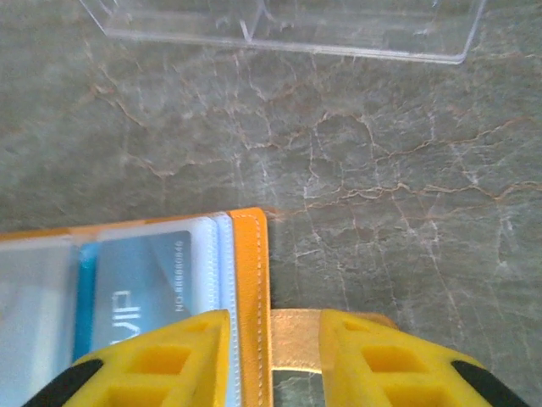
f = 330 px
Relative to the camera, the blue card near x=136, y=297 sits at a depth of 13.2 cm.
The point at x=184, y=229 sits 13.5 cm from the camera.
distance from the blue card near x=136, y=297 to the point at x=330, y=343 is roughly 8.8 cm
The distance between the lens and the point at x=41, y=224 is 17.3 cm.
The distance from the camera to the point at x=281, y=135 is 14.9 cm.
The nearer to the camera, of the point at x=69, y=254 and the point at x=330, y=343, is the point at x=330, y=343.
The point at x=278, y=315 is at a depth of 12.7 cm.
